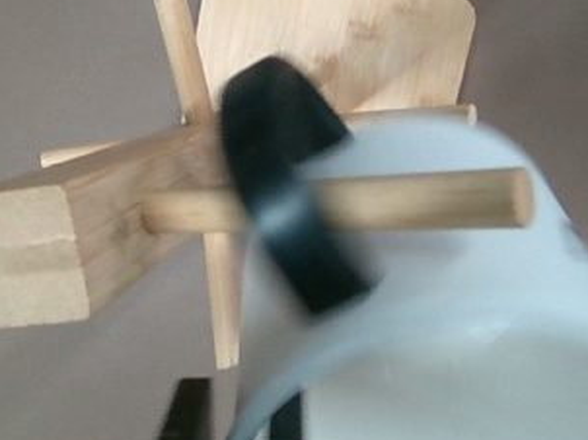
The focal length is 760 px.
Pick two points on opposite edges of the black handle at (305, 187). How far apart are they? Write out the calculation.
Real size ≈ 4.8 cm
Edge pixels: (246, 69), (360, 297)
Size in pixels = √((360 − 246)² + (297 − 69)²) = 255 px
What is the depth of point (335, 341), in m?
0.134
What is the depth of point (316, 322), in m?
0.135
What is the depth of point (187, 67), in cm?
23.5
